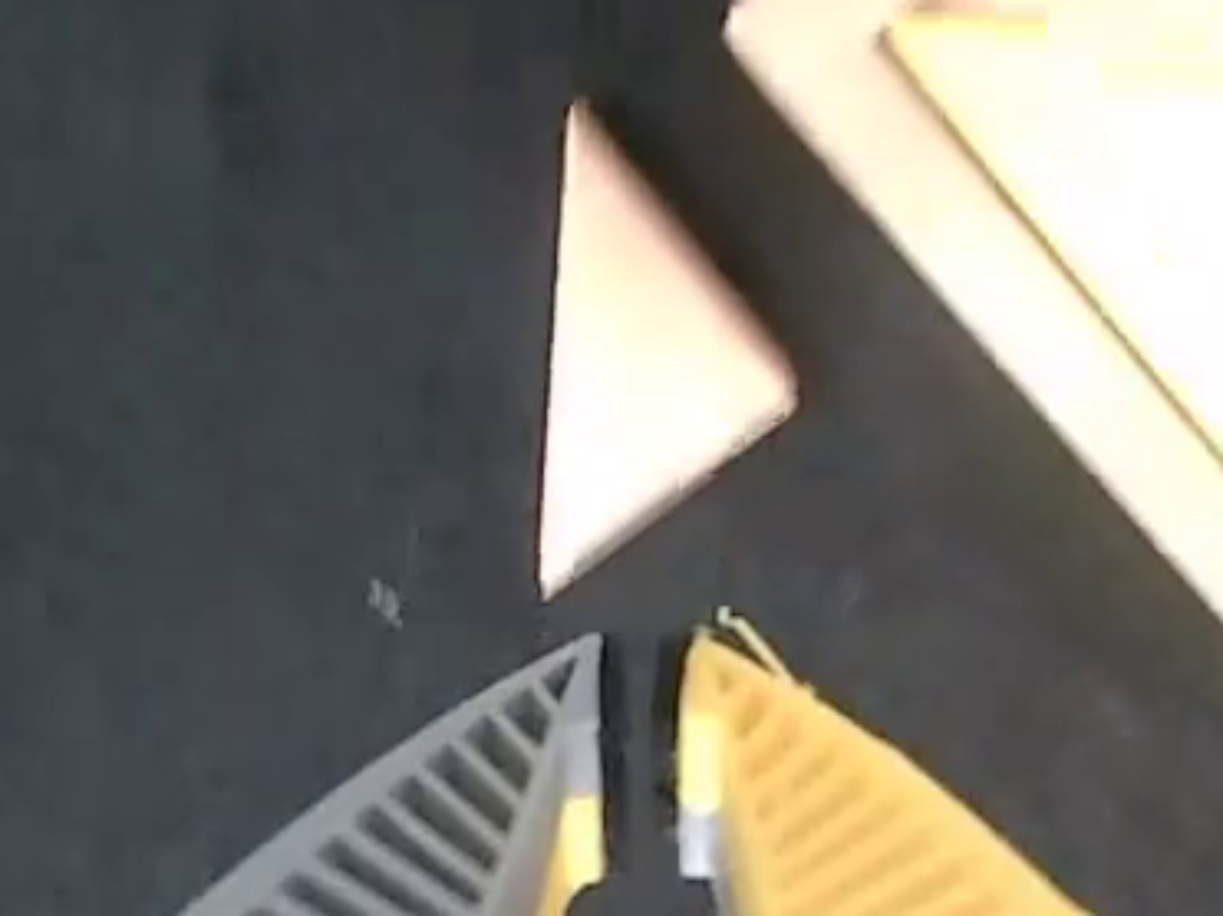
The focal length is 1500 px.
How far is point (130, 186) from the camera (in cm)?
16.0
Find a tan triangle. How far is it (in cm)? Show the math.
Location: (637, 360)
Endpoints: (548, 348), (785, 361)
Span in pixels = √((785 − 548)² + (361 − 348)²) = 237 px
Real span ≈ 2.5 cm
Depth = focal length × real span / span in pixels = 1500 × 2.5 / 237 = 15.8 cm
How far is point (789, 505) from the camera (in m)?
0.164
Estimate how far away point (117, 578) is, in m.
0.177
